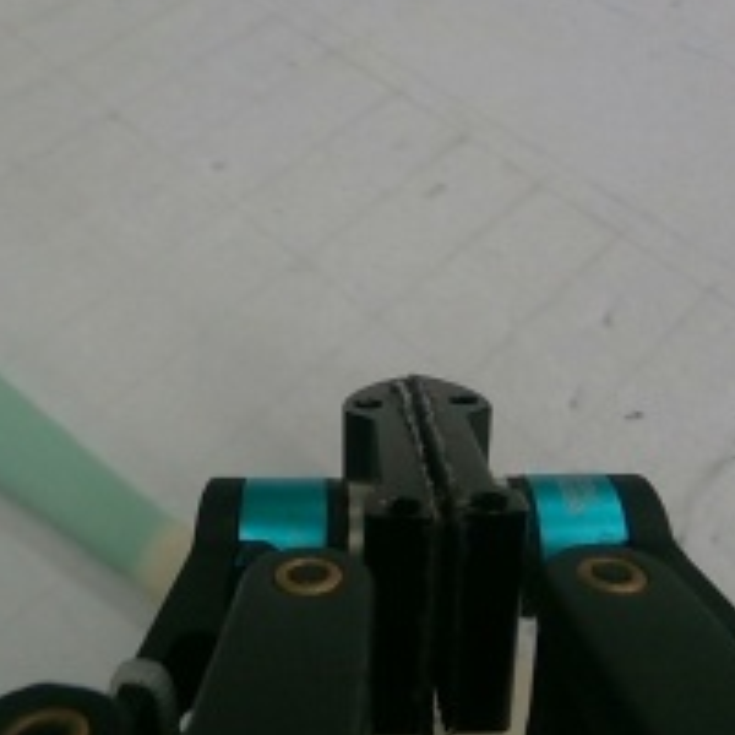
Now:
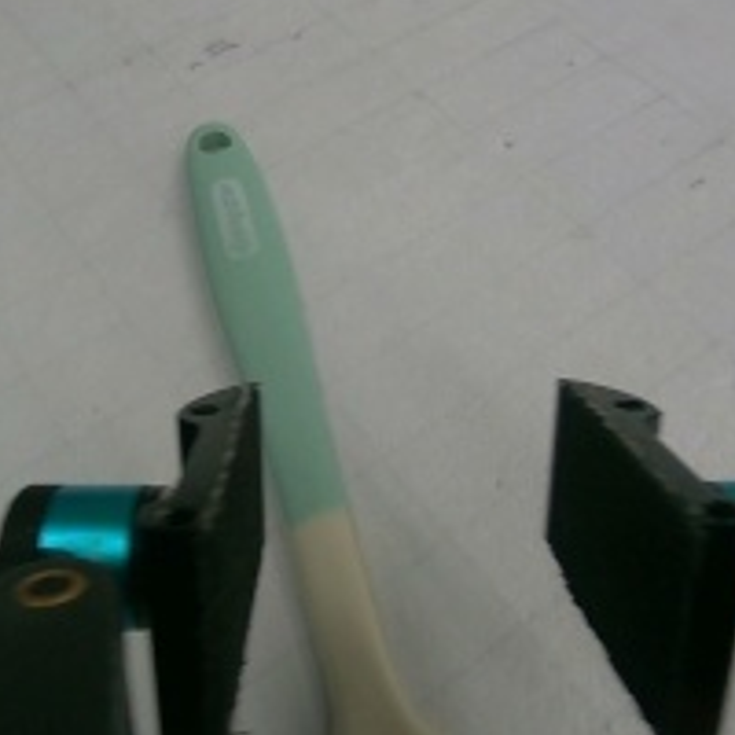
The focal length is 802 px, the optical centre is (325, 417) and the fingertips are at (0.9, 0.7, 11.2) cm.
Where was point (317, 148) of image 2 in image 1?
out of view
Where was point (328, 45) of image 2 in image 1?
[8, 67]
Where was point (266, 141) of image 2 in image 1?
out of view
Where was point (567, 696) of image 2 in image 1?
out of view
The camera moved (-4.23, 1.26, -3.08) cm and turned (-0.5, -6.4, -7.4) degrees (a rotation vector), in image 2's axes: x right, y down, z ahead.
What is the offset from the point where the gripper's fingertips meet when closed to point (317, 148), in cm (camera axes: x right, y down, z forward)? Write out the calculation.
Same point in image 1: out of view, so can't triangulate
Estimated depth: about 20.0 cm
Right of the camera = (x - centre x) * depth / focal length = (317 - 325) * 20.0 / 802 = -0.2 cm
Down from the camera = (y - centre y) * depth / focal length = (148 - 417) * 20.0 / 802 = -6.7 cm
Offset = (right, down, depth) - fingertips = (-0.2, -6.7, 20.0) - (0.9, 0.7, 11.2) = (-1.1, -7.4, 8.8) cm
Is that point where the fingertips would close? no
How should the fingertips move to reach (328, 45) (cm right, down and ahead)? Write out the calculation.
Same point in image 1: (8, 67)
Lens distortion: small
With the camera's turn undone = (8, 67) rotated by (0.5, 6.4, 7.4) degrees = (152, 39)
Parallax in x = 152 - 328 = -176 px
Pixels from centre = 152 - 325 = -173 px
Depth = (focal length * move right - pixels from centre * move ahead) / parallax = (802 * (-4.23) - (-173) * (-3.08)) / (-176) = (-3392.46 - 532.84) / (-176) = -3925.3 / (-176) = 22.3 cm
Right of the camera = (x - centre x) * depth / focal length = (328 - 325) * 22.3 / 802 = 0.1 cm
Down from the camera = (y - centre y) * depth / focal length = (45 - 417) * 22.3 / 802 = -10.3 cm
Offset = (right, down, depth) - fingertips = (0.1, -10.3, 22.3) - (0.9, 0.7, 11.2) = (-0.8, -11.0, 11.1) cm
Is that point where the fingertips would close? no
